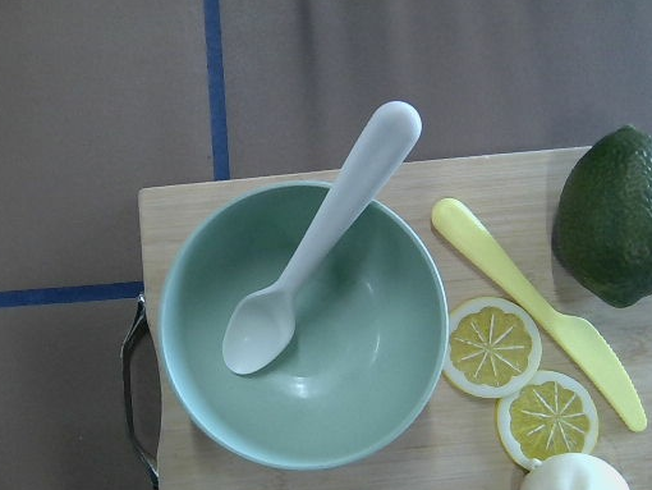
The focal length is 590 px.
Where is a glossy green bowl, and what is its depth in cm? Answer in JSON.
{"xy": [353, 379], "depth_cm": 31.5}
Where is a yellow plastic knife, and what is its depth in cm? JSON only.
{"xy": [459, 225], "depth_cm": 34.7}
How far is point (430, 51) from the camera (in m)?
0.373
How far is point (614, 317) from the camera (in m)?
0.346
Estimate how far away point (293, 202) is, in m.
0.295
